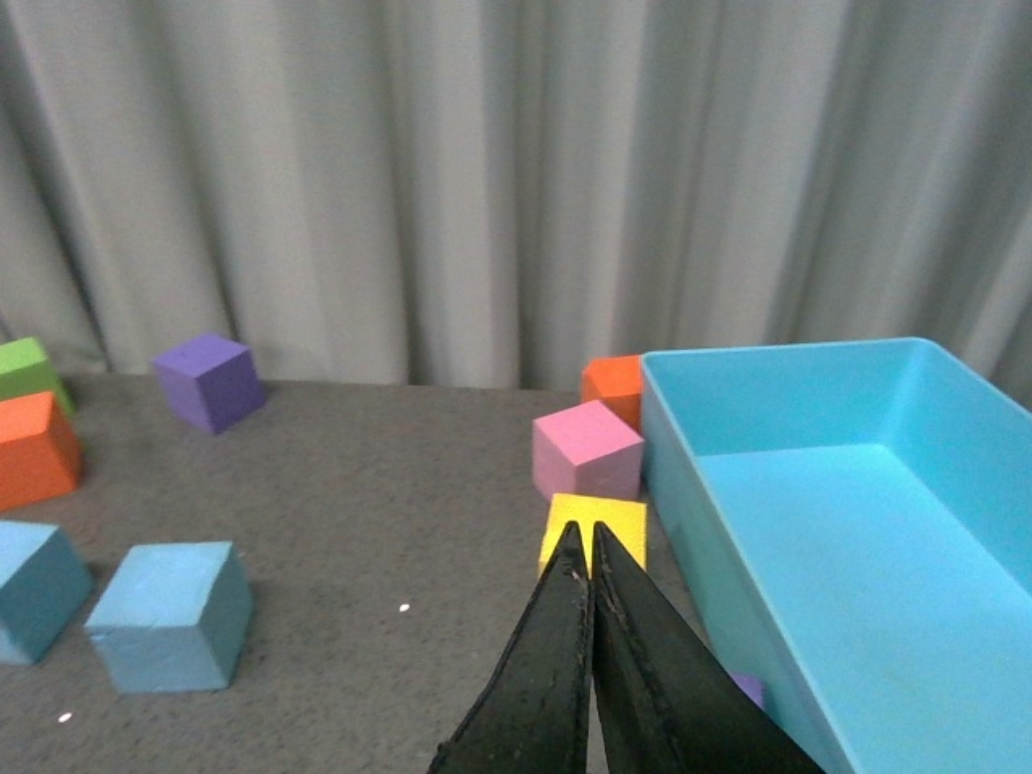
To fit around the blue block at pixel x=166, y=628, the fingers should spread 3.3 inches.
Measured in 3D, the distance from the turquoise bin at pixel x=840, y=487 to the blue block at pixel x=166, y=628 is 18.5 inches.
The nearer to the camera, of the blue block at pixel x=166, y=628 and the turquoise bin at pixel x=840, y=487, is the blue block.
